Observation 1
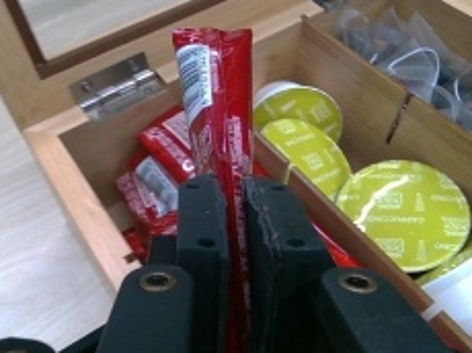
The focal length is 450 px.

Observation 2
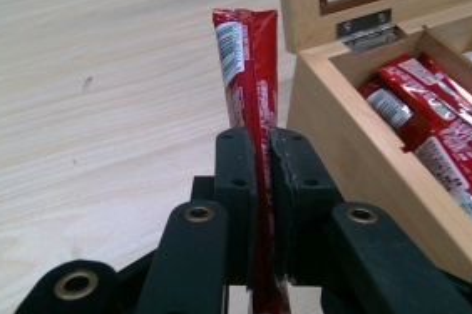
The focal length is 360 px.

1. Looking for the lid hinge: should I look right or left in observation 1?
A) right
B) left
B)
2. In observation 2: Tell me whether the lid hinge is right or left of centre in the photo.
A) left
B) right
B)
